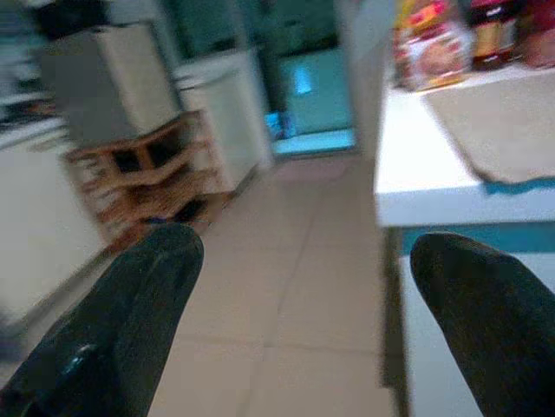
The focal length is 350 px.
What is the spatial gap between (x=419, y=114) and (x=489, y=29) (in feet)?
0.802

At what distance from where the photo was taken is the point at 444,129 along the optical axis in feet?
1.283

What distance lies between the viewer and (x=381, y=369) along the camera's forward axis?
92.8 cm

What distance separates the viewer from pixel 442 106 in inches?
18.19

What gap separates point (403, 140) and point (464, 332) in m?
0.344

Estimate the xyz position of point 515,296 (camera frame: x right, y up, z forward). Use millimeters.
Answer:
(44, -16, 66)

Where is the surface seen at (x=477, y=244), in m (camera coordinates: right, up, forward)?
(0.047, -0.008, 0.084)

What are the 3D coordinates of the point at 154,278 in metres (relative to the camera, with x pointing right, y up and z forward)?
(-0.025, -0.014, 0.071)

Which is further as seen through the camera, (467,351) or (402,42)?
(402,42)

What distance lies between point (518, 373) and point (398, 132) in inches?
15.38

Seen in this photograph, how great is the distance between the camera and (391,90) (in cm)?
61.0

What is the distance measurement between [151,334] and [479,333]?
0.223ft

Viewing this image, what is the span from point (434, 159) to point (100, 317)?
32.2cm

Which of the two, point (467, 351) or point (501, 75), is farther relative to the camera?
point (501, 75)

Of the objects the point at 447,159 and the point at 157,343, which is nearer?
the point at 157,343

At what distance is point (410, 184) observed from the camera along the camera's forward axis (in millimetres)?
295

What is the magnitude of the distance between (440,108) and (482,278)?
17.58 inches

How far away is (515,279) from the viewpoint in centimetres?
6.9

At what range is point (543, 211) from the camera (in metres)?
0.262

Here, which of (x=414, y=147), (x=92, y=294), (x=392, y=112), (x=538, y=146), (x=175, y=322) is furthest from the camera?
(x=392, y=112)

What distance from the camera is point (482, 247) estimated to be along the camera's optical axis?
8.2 cm

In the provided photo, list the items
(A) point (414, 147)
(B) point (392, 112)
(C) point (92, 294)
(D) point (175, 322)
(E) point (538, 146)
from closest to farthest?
1. (C) point (92, 294)
2. (D) point (175, 322)
3. (E) point (538, 146)
4. (A) point (414, 147)
5. (B) point (392, 112)

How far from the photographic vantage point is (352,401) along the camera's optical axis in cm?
86.8
